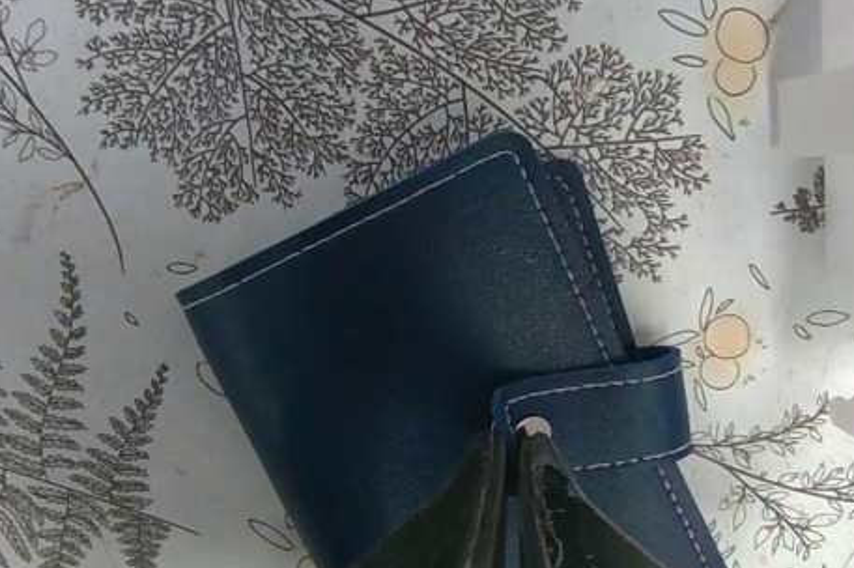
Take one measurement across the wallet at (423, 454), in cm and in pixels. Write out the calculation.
Real size ~ 7.5 cm
Edges: (294, 519), (637, 347)
Size in pixels = sqrt((637 - 294)**2 + (519 - 347)**2) = 384 px
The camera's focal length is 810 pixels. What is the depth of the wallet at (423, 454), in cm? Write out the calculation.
Depth = focal length * real size / size in pixels = 810 * 7.5 / 384 = 15.8 cm
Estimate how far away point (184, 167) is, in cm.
15.4
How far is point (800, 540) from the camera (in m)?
0.182
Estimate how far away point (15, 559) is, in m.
0.170
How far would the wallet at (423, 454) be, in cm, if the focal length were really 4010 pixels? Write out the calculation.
Depth = focal length * real size / size in pixels = 4010 * 7.5 / 384 = 78.3 cm
